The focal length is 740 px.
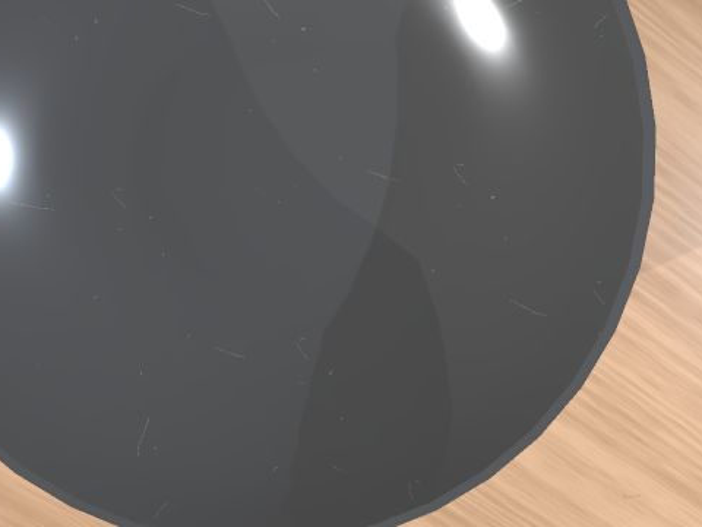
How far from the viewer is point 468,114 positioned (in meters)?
0.216

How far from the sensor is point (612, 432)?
0.825ft

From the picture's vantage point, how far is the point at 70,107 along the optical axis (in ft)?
0.705

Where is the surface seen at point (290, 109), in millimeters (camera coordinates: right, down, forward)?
(-18, -46, 220)

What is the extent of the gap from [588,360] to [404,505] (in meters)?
0.063

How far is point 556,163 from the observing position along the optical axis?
0.204 metres

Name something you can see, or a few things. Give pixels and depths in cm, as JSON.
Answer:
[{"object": "bowl", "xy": [256, 240], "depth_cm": 22.9}]

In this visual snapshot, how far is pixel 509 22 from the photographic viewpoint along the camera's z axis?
198mm

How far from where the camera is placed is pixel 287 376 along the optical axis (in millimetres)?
233

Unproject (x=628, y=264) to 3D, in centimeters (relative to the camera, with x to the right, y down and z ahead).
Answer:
(6.9, 0.0, 18.5)

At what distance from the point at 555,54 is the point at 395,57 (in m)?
0.046

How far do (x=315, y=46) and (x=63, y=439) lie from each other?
133 millimetres

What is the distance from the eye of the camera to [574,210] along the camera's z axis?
20.3 cm

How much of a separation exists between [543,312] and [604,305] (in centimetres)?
2.1

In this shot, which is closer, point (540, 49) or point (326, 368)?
point (540, 49)

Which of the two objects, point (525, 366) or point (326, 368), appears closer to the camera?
point (525, 366)

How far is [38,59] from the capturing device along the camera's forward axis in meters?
0.205
